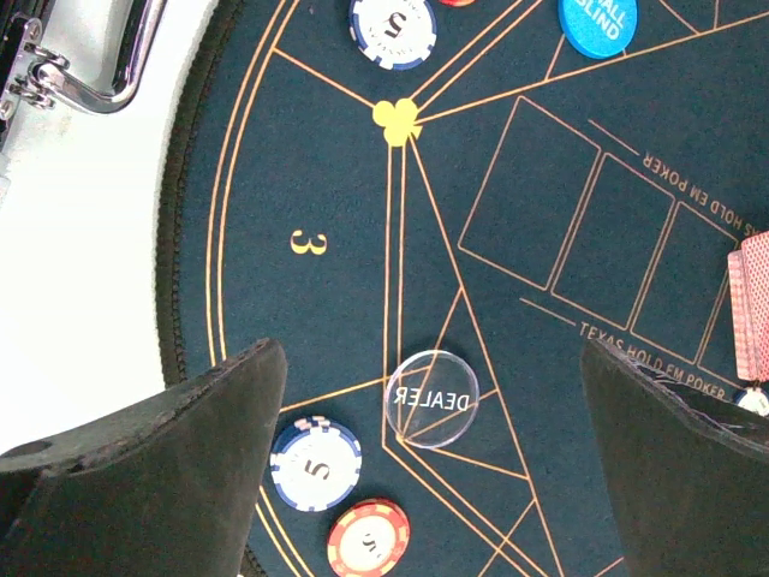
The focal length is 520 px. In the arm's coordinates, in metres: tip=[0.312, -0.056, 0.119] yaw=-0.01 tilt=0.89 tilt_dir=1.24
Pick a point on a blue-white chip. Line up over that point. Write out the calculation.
Blue-white chip: at (392, 27)
Going straight down, the gripper lands at: (347, 315)
Error right in the image ≈ 0.019 m
Error up in the image ≈ 0.134 m
Image right, in the arm's axes = (cos(yaw), sin(yaw)) = (cos(-0.01), sin(-0.01)) = (1.000, -0.010)
Image up, in the arm's axes = (-sin(yaw), cos(yaw)) = (0.010, 1.000)
Move = error right × image right + error up × image up = 0.019 × (1.000, -0.010) + 0.134 × (0.010, 1.000) = (0.020, 0.134) m
Target = tip + move = (0.312, -0.056) + (0.020, 0.134) = (0.332, 0.078) m
Distance to move = √(0.020² + 0.134²) = 0.135 m
Lined up to begin with (within 0.02 m)? 0.135 ≥ 0.02, so no
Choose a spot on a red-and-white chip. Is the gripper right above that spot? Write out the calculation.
Red-and-white chip: at (367, 543)
Going straight down, the gripper lands at: (347, 315)
Error right in the image ≈ 0.007 m
Error up in the image ≈ -0.113 m
Image right, in the arm's axes = (cos(yaw), sin(yaw)) = (cos(-0.01), sin(-0.01)) = (1.000, -0.010)
Image up, in the arm's axes = (-sin(yaw), cos(yaw)) = (0.010, 1.000)
Move = error right × image right + error up × image up = 0.007 × (1.000, -0.010) + (-0.113) × (0.010, 1.000) = (0.006, -0.113) m
Target = tip + move = (0.312, -0.056) + (0.006, -0.113) = (0.318, -0.169) m
Distance to move = √(0.006² + (-0.113)²) = 0.113 m
Lined up (within 0.02 m)? 0.113 ≥ 0.02, so no
